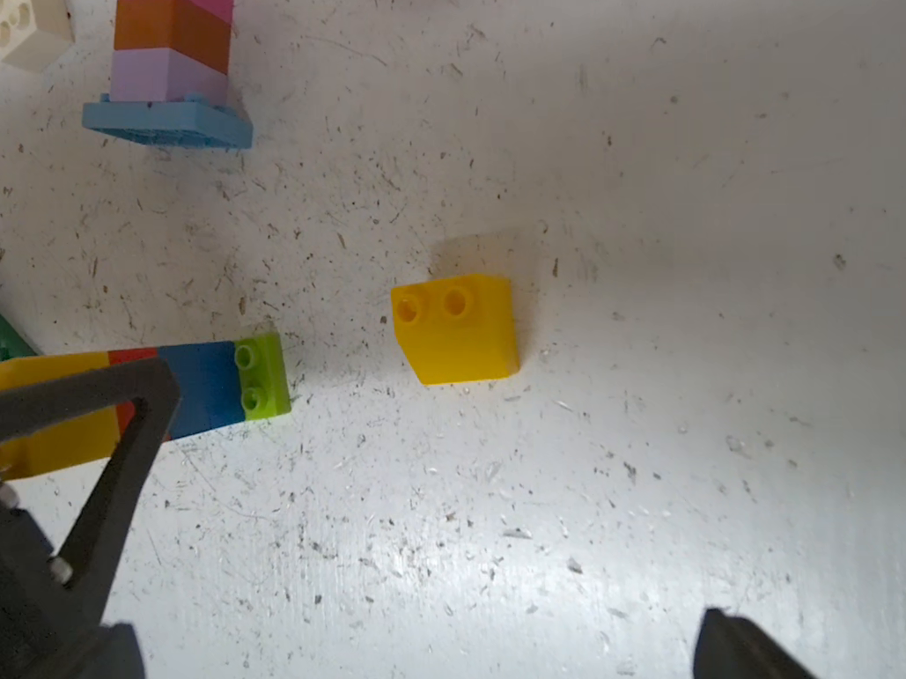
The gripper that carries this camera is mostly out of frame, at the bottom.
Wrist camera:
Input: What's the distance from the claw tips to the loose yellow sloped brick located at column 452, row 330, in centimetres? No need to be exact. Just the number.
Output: 10
